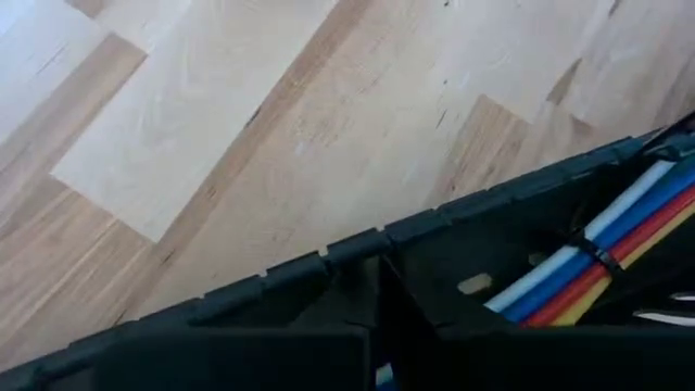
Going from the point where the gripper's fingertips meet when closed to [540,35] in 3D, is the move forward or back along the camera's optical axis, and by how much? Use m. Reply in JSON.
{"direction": "forward", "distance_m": 0.024}

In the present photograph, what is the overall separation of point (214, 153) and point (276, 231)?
0.033 meters

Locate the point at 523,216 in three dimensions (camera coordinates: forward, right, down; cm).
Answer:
(11.8, 5.9, 0.6)

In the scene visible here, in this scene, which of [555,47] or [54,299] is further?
[555,47]

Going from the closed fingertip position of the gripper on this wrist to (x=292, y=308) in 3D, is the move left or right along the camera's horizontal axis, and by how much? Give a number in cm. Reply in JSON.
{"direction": "left", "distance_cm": 2.8}

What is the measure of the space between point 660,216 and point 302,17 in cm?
13.2

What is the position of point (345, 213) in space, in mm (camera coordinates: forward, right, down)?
(117, -1, 5)

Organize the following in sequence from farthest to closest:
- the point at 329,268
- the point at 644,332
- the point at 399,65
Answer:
the point at 399,65
the point at 329,268
the point at 644,332

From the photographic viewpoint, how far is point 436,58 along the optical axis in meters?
0.129

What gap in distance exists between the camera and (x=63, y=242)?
0.109m

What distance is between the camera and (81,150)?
11.3 centimetres

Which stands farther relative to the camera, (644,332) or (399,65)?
(399,65)

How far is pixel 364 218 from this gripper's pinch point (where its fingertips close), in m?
0.016

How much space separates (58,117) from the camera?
11.4cm

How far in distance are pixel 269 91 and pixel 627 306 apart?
0.453ft

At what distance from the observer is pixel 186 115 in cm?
11.8

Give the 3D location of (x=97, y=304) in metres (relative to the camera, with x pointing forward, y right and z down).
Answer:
(0.107, -0.077, 0.032)

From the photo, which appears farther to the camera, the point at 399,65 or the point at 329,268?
the point at 399,65

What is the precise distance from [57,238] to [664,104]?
0.713 ft

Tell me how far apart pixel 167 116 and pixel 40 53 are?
0.157 ft

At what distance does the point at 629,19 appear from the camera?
0.451 feet

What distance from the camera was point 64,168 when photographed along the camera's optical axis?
112mm

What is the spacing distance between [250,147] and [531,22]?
0.116 m

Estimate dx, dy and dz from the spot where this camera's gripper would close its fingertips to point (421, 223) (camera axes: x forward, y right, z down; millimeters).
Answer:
(2, 12, -12)

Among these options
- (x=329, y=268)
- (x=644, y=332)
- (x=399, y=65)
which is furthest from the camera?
(x=399, y=65)

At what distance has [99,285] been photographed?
0.353 ft

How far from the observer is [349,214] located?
117 mm
